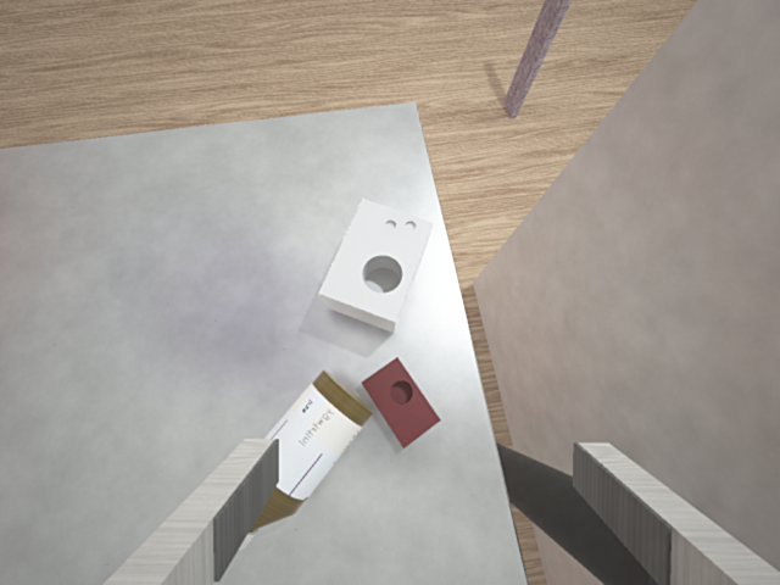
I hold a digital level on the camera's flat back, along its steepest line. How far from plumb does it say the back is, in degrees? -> 73 deg
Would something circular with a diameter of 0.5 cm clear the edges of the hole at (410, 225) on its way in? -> yes
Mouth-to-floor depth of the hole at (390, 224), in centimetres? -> 0.4 cm
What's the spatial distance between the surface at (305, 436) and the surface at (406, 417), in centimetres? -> 9.6 cm
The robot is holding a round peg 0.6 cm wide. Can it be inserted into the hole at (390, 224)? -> yes
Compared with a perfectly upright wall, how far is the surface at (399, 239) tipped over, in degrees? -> 90 deg
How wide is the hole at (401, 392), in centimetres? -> 2.2 cm
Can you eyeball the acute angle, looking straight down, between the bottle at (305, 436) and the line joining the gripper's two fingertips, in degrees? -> 51 deg
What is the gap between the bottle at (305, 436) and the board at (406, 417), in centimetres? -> 0.6 cm
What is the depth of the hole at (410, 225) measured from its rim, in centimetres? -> 0.3 cm
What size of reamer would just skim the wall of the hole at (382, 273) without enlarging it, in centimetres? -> 3.8 cm
